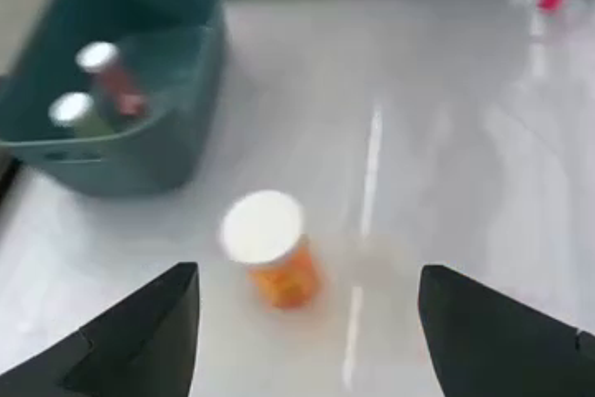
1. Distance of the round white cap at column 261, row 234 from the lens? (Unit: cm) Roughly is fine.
Roughly 28 cm
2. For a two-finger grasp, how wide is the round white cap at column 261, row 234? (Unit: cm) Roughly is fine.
Roughly 4 cm
